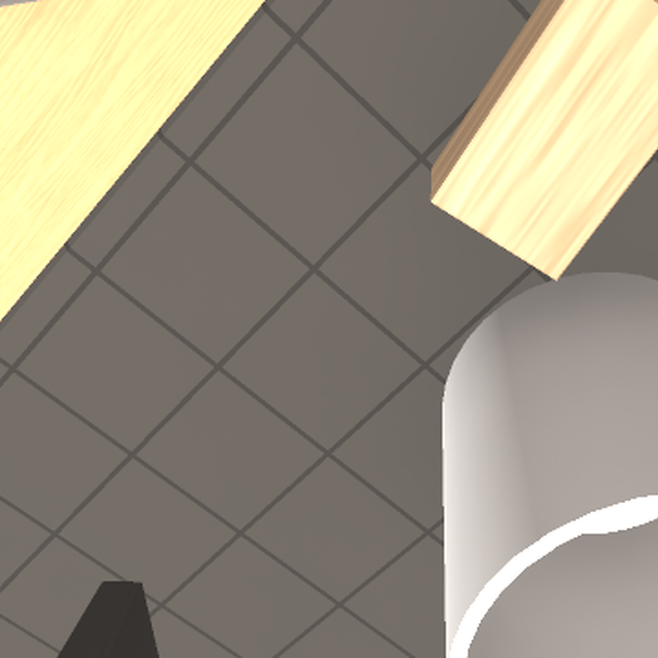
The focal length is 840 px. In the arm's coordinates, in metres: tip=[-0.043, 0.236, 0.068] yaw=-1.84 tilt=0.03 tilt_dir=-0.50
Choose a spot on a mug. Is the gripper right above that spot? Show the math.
Mug: pixel (626, 437)
Going straight down, the gripper lands at: (442, 350)
Error right in the picture ≈ 0.032 m
Error up in the picture ≈ 0.021 m (measured in the arm's xy plane; from this camera angle, the point appears below the landing spot)
Picture right, in the arm's axes = (cos(yaw), sin(yaw)) = (cos(-1.84), sin(-1.84)) = (-0.266, -0.964)
Picture up, in the arm's axes = (-sin(yaw), cos(yaw)) = (0.964, -0.266)
Move = error right × picture right + error up × picture up = 0.032 × (-0.266, -0.964) + 0.021 × (0.964, -0.266) = (0.012, -0.036) m
Goal = tip + move = (-0.043, 0.236) + (0.012, -0.036) = (-0.031, 0.200) m
Length of the move = √(0.012² + (-0.036)²) = 0.038 m
Lined up (within 0.02 m)? 0.038 ≥ 0.02, so no
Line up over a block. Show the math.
Block: pixel (571, 123)
Going straight down, the gripper lands at: (442, 350)
Error right in the picture ≈ 0.027 m
Error up in the picture ≈ 0.069 m
Picture right, in the arm's axes = (cos(yaw), sin(yaw)) = (cos(-1.84), sin(-1.84)) = (-0.266, -0.964)
Picture up, in the arm's axes = (-sin(yaw), cos(yaw)) = (0.964, -0.266)
Move = error right × picture right + error up × picture up = 0.027 × (-0.266, -0.964) + 0.069 × (0.964, -0.266) = (0.059, -0.044) m
Goal = tip + move = (-0.043, 0.236) + (0.059, -0.044) = (0.016, 0.192) m
Length of the move = √(0.059² + (-0.044)²) = 0.074 m
Lined up before moving (within 0.02 m)? 0.074 ≥ 0.02, so no
